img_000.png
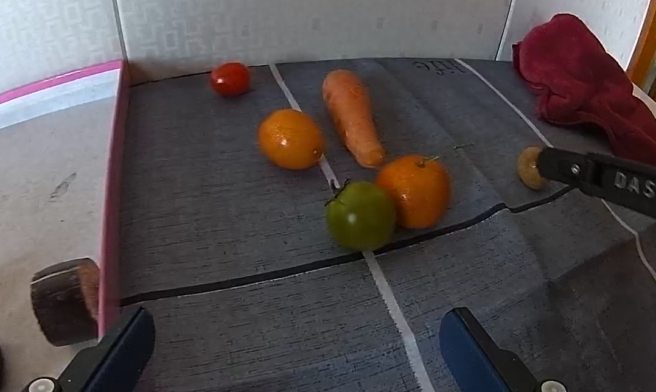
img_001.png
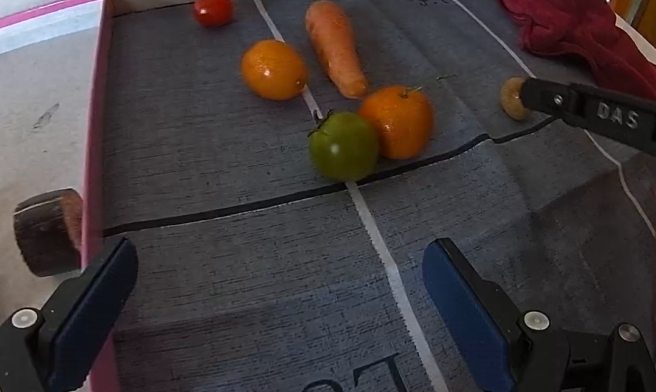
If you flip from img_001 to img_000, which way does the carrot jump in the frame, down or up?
down

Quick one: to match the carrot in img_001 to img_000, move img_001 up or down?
down

